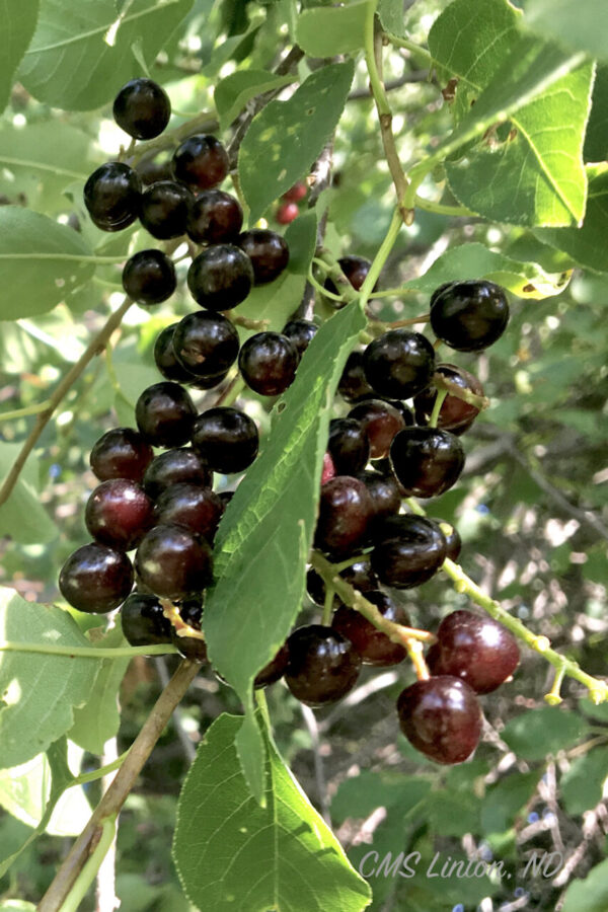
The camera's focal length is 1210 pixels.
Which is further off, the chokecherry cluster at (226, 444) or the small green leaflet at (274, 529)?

The chokecherry cluster

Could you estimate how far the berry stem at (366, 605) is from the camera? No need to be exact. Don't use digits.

Thirteen centimetres

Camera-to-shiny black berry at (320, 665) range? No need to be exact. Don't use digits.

Fourteen centimetres

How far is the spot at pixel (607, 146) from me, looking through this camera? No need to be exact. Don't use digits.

Fourteen centimetres

